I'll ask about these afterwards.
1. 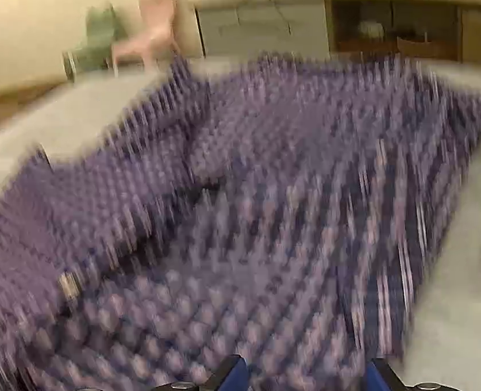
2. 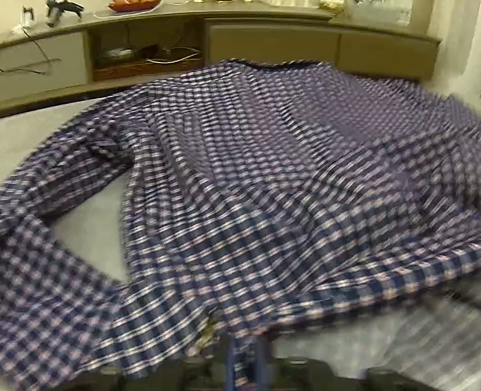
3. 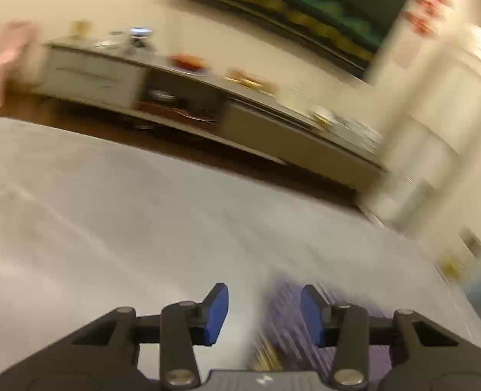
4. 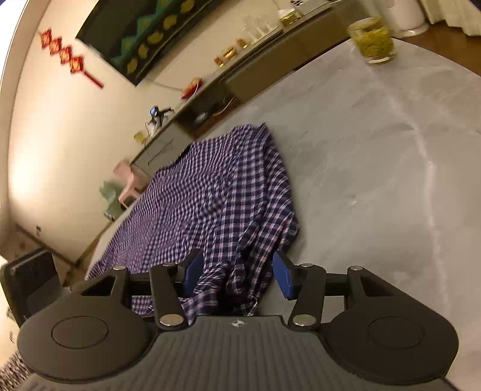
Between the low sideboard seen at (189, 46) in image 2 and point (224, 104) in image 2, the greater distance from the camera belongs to the low sideboard seen at (189, 46) in image 2.
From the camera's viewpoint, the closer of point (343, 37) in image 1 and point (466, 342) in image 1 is point (466, 342) in image 1.
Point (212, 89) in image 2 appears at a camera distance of 0.459 m.
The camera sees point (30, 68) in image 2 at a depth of 1.263 m.
